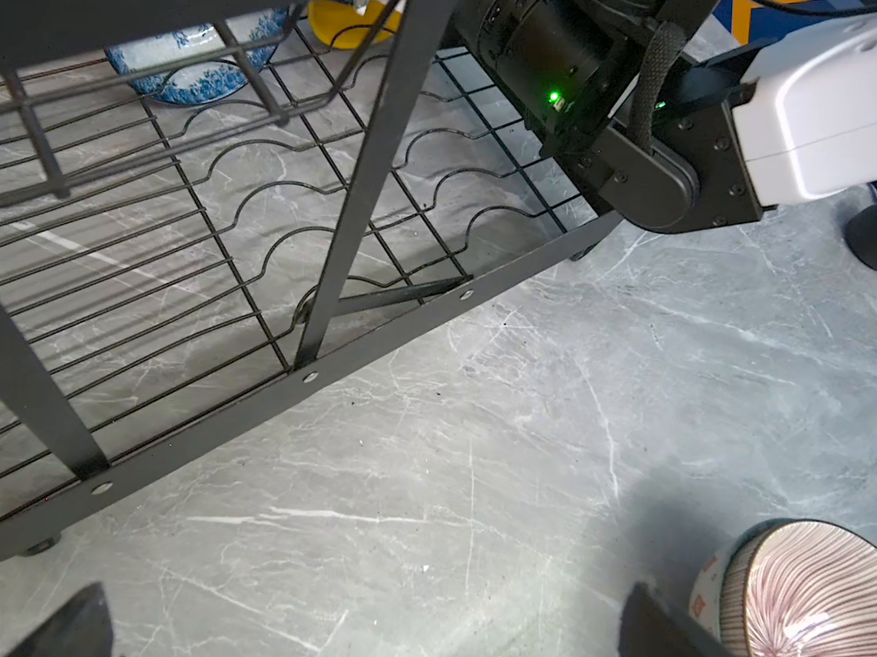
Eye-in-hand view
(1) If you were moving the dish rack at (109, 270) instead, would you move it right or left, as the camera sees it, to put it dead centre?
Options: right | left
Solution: right
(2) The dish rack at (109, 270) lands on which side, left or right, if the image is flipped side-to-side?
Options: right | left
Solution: right
